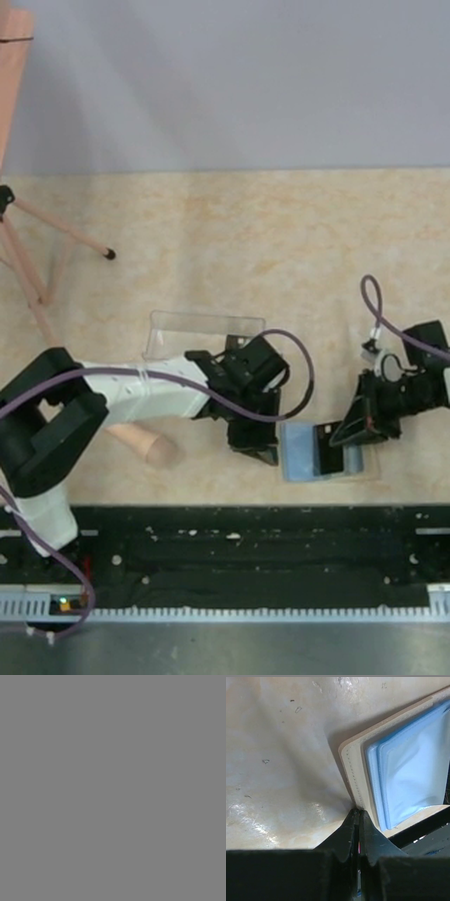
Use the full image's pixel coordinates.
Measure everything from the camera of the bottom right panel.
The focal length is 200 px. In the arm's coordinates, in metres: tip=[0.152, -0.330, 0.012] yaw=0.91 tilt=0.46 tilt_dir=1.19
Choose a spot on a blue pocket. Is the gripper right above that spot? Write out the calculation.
Blue pocket: at (411, 775)
Where the gripper would land: (356, 813)
Gap right in the picture ~ 0.039 m
Gap up in the picture ~ 0.029 m
Picture right, in the arm's axes = (cos(yaw), sin(yaw)) = (cos(0.91), sin(0.91)) = (0.614, 0.790)
Picture up, in the arm's axes = (-sin(yaw), cos(yaw)) = (-0.790, 0.614)
Move = gap right * picture right + gap up * picture up = 0.039 * (0.614, 0.790) + 0.029 * (-0.790, 0.614) = (0.001, 0.049) m
Goal = tip + move = (0.152, -0.330) + (0.001, 0.049) = (0.153, -0.281) m
Distance to move = sqrt(0.001**2 + 0.049**2) = 0.049 m
Lined up (within 0.02 m)? 0.049 >= 0.02, so no
